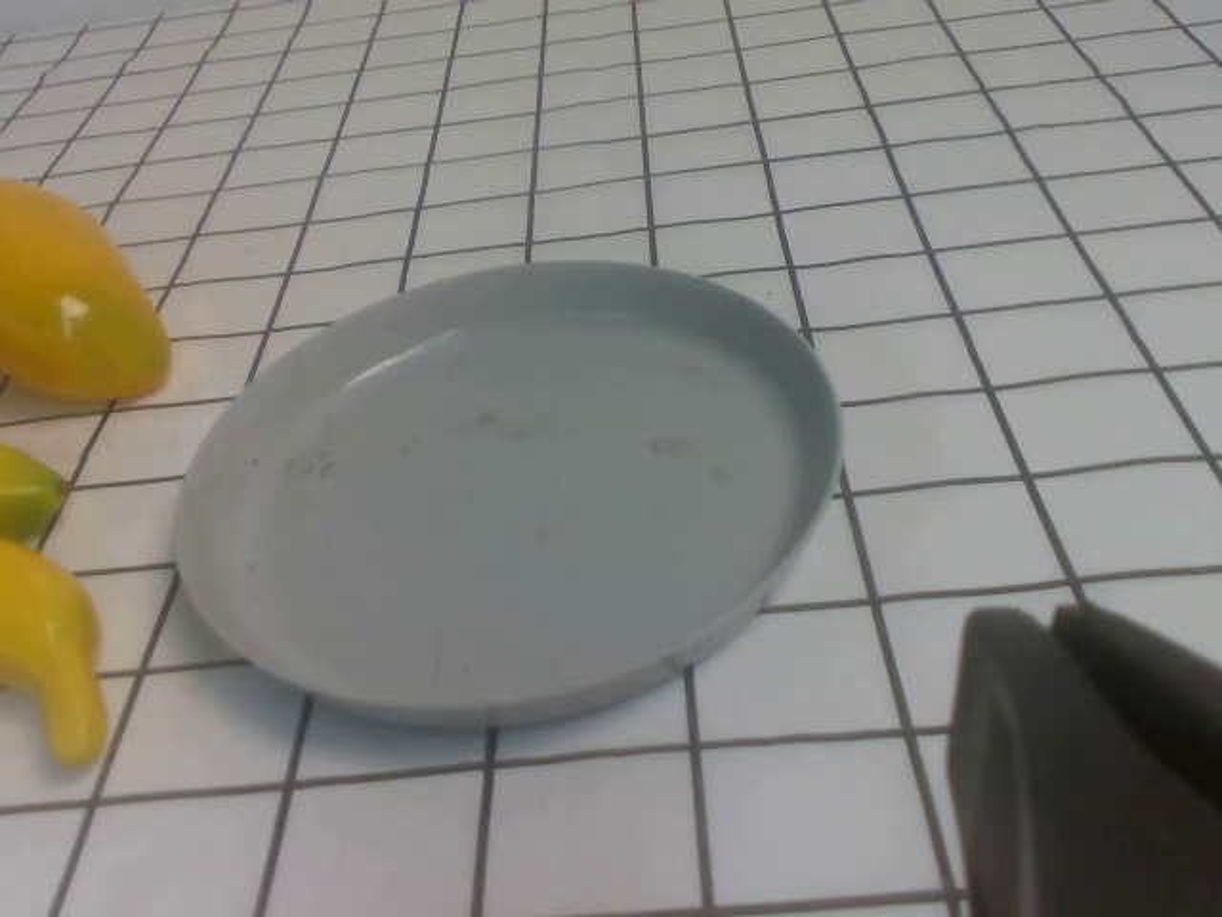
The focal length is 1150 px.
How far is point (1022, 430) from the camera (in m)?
0.365
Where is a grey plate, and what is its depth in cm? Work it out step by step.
Pixel: (506, 478)
Opposite edges: (182, 578), (838, 414)
Size in the image = √((838 - 182)² + (578 - 414)²) = 676 px
True size ≈ 19.8 cm
Distance = focal length × true size / size in the image = 1150 × 19.8 / 676 = 33.7 cm
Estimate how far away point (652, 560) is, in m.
0.333
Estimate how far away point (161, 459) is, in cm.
41.0
